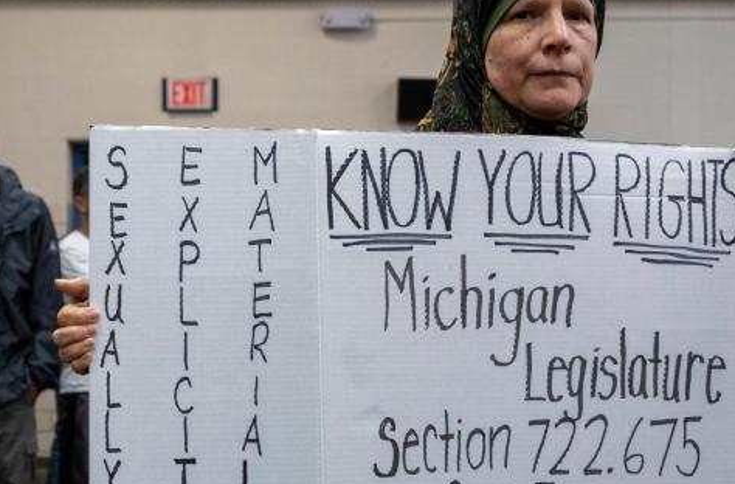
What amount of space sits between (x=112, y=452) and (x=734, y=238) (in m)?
0.68

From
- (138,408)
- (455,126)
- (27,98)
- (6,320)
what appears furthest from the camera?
(27,98)

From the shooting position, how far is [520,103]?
44.5 inches

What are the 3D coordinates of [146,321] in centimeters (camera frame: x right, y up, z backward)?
(-21, -8, -102)

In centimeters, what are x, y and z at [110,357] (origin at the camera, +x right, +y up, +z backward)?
(-24, -11, -101)

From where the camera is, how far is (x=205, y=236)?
3.44 feet

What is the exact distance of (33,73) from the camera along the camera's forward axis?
685 centimetres

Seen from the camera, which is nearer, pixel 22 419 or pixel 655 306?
pixel 655 306

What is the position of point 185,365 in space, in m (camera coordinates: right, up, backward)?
(-0.17, -0.12, -1.02)

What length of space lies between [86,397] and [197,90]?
3.38 m

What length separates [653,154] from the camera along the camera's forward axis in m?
1.18

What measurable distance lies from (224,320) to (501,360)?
284mm

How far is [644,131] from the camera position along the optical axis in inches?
280

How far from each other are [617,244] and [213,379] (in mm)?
442

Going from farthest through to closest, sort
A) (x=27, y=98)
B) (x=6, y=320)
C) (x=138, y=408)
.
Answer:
(x=27, y=98) > (x=6, y=320) > (x=138, y=408)

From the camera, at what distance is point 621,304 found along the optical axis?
1141 millimetres

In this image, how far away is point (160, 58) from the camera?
6907mm

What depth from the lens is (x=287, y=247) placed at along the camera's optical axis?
106 centimetres

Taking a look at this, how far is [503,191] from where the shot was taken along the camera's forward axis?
112 cm

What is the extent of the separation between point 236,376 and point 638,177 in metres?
0.48

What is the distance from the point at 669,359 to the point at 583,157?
23 centimetres

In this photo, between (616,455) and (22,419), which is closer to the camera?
(616,455)
